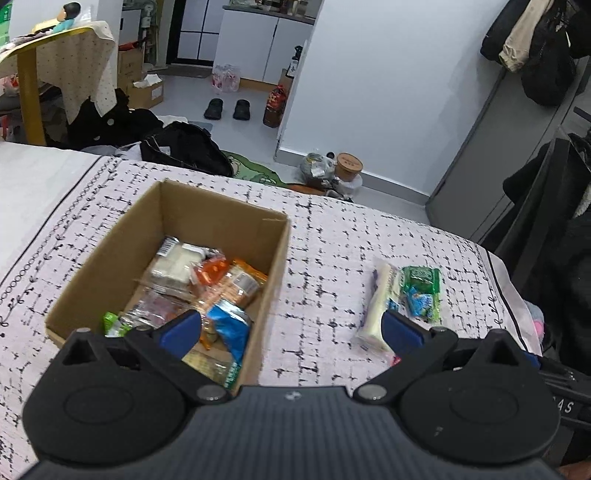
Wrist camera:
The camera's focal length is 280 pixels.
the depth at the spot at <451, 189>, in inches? 50.4
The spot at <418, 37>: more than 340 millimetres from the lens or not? yes
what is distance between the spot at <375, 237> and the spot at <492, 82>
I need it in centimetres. 127.2
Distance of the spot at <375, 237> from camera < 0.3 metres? no
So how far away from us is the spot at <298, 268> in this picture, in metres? 0.358
